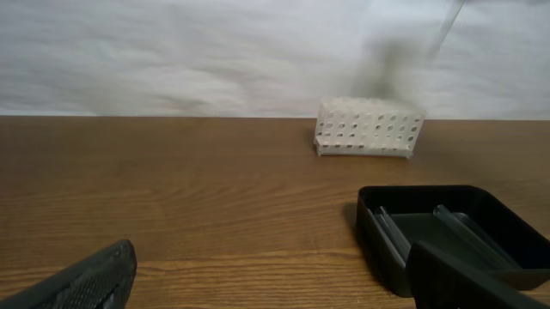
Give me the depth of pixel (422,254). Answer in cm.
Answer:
Pixel (422,254) sits about 8.8 cm away.
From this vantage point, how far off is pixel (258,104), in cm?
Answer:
62.6 cm or so.
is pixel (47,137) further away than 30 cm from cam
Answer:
Yes.
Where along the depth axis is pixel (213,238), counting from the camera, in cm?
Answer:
Pixel (213,238) sits about 32.6 cm away.
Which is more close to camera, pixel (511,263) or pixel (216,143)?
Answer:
Pixel (511,263), it seems.
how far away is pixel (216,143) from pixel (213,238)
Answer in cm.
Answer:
The distance is about 23.2 cm.
